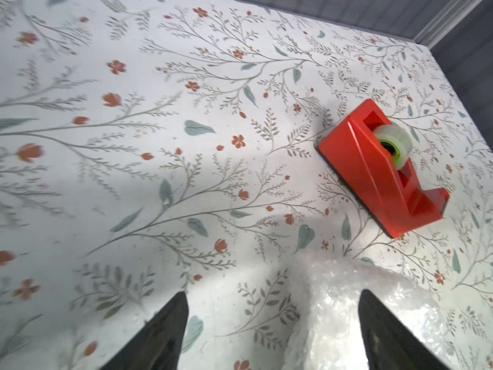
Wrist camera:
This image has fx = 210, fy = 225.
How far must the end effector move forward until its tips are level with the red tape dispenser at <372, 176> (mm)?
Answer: 160 millimetres.
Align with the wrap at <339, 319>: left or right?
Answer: Right.
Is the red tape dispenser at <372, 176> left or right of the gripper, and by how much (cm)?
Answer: Right: 11.7 centimetres.
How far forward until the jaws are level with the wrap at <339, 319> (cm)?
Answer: 2.8 centimetres.
